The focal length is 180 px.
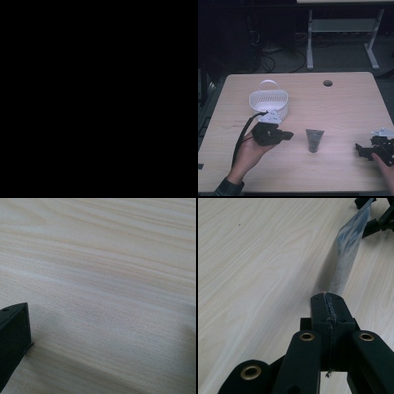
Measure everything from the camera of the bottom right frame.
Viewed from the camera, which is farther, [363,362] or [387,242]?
[387,242]

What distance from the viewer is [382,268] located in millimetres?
295

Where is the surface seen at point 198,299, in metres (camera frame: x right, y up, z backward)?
(-0.129, -0.005, -0.245)

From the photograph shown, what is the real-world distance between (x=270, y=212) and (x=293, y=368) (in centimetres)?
35.4

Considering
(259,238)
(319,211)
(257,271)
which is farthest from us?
(319,211)

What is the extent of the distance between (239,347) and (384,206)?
1.355 feet

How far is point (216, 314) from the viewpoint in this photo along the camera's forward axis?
0.23 meters

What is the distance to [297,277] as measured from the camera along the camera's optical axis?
27.3 cm

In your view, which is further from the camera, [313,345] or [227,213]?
[227,213]

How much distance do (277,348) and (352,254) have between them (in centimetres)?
13.7

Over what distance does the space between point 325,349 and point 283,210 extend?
1.132 feet

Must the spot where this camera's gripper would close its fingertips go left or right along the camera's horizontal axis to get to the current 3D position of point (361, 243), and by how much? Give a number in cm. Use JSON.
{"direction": "right", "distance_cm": 10.6}

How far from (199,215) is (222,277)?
0.15m

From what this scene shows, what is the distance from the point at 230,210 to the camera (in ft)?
1.14

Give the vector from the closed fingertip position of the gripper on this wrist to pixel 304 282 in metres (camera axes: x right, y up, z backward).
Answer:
(-0.005, 0.028, -0.157)

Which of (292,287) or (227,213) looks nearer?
(292,287)

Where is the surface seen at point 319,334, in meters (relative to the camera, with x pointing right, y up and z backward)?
(0.010, -0.016, -0.075)

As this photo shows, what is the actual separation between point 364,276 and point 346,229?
0.473 feet

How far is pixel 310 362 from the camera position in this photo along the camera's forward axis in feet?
0.19

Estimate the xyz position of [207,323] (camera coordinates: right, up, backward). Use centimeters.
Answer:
(-10.9, -3.4, -22.8)

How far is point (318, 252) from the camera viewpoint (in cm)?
30.5

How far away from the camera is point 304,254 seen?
0.30m

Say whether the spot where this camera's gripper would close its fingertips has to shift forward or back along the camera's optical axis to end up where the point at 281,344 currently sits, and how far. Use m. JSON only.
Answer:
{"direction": "forward", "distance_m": 0.106}

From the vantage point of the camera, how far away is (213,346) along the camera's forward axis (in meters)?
0.21

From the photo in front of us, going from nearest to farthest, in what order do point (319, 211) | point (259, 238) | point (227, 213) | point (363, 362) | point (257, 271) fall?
point (363, 362)
point (257, 271)
point (259, 238)
point (227, 213)
point (319, 211)

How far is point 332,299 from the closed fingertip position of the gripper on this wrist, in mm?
8

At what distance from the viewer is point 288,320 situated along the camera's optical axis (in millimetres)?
236
